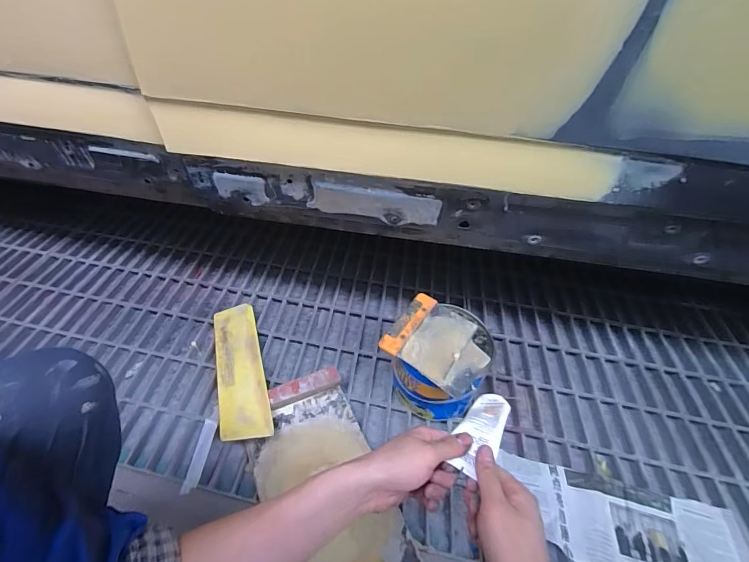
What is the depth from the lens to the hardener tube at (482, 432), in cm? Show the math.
Edge pixels: (505, 399), (454, 468)
True span across the view ≈ 9.8 cm
Span in pixels = √((505 − 454)² + (468 − 399)²) = 86 px
Focal length ≈ 380 px
Depth = focal length × true span ÷ span in pixels = 380 × 9.8 ÷ 86 = 43.3 cm
